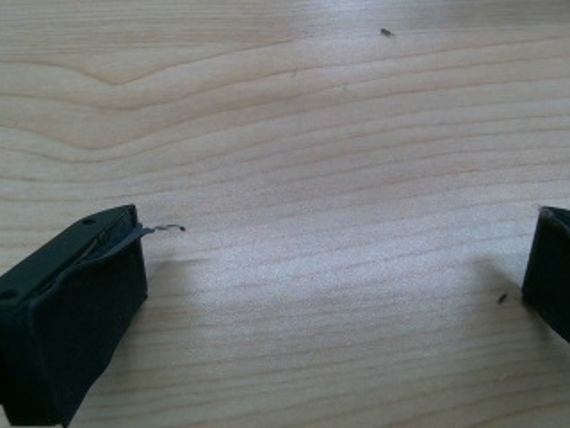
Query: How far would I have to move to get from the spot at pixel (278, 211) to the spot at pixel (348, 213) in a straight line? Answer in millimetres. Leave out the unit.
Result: 20
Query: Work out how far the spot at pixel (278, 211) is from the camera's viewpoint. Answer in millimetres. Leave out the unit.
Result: 111
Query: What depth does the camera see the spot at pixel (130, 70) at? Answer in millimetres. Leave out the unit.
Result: 133
